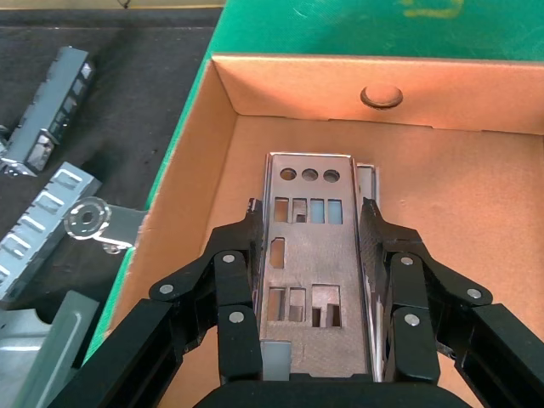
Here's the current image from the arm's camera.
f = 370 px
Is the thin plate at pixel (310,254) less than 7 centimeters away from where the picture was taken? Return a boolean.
False
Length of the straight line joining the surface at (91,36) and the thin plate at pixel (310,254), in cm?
approx 42.5 centimeters
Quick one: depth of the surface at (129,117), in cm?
37.9 centimeters, roughly.
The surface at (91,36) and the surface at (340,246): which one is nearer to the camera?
The surface at (340,246) is the nearer one.
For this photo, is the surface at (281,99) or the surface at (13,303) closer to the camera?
That would be the surface at (281,99).
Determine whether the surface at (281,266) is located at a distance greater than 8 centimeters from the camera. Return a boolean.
True
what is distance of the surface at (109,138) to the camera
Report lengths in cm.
Looks like 37.3 centimeters.
